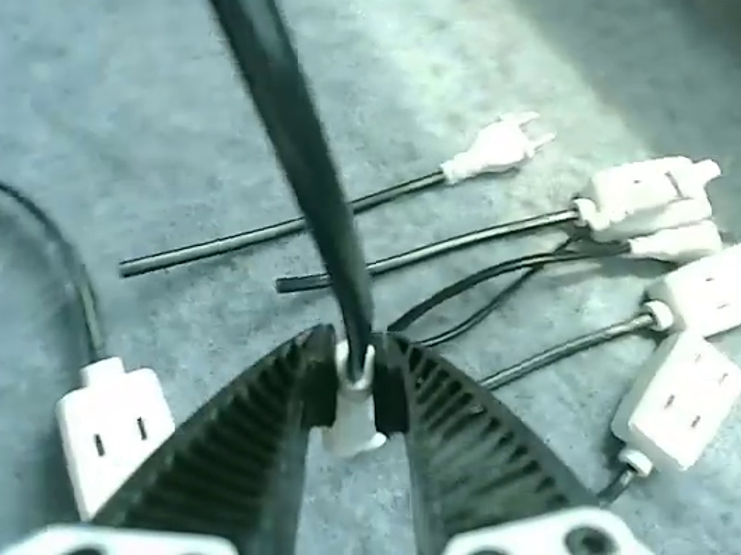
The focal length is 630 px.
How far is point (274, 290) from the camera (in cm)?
23.4
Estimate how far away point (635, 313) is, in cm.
26.6
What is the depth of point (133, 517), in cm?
7.8
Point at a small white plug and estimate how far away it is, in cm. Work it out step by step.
Pixel: (501, 148)
Endpoints: (480, 132), (509, 168)
Size in pixels = sqrt((509 - 480)^2 + (168 - 132)^2) = 46 px
Physical size ≈ 2.0 cm
Distance = focal length * physical size / size in pixels = 630 * 2.0 / 46 = 27.4 cm
